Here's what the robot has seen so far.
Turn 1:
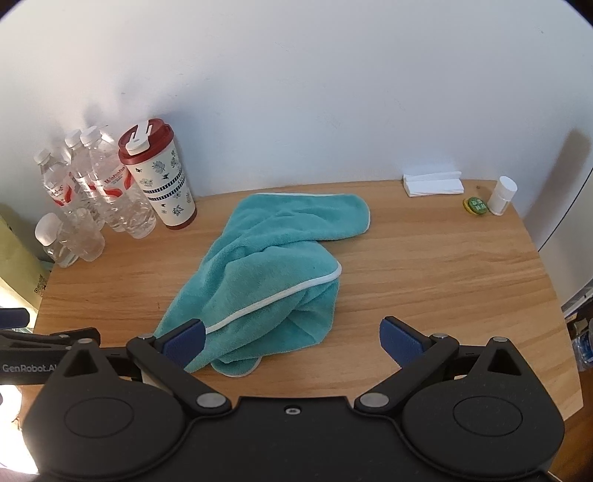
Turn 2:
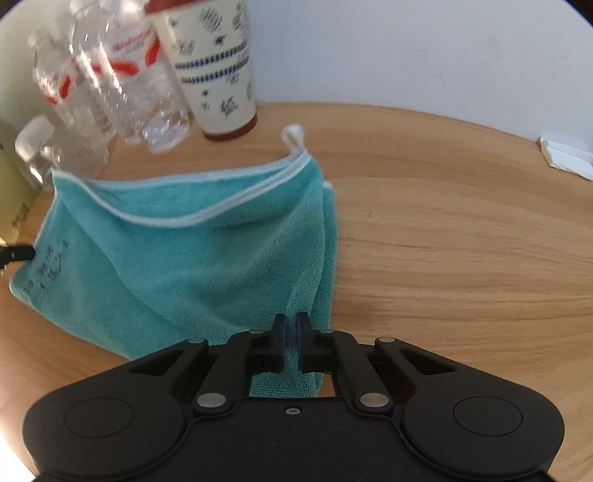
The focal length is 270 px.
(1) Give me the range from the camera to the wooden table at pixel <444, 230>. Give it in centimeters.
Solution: 20.6
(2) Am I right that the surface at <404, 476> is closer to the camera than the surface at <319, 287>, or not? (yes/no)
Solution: Yes.
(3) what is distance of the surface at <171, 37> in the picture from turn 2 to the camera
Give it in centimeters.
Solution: 16.6
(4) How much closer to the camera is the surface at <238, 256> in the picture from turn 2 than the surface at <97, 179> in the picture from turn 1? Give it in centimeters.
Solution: 17.5
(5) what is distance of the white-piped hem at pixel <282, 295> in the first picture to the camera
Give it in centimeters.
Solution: 30.8
